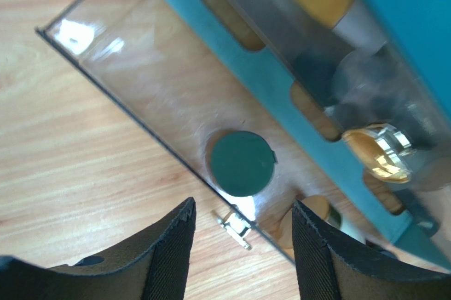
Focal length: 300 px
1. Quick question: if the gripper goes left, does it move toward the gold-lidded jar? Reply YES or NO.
NO
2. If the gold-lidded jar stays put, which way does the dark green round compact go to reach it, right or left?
Right
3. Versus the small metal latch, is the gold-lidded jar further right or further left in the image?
Right
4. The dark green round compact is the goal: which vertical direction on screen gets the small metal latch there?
Up
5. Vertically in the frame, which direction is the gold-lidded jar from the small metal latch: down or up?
Up
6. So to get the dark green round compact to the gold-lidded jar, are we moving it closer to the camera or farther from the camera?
Closer
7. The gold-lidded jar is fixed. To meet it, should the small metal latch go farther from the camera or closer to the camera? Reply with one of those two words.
Closer
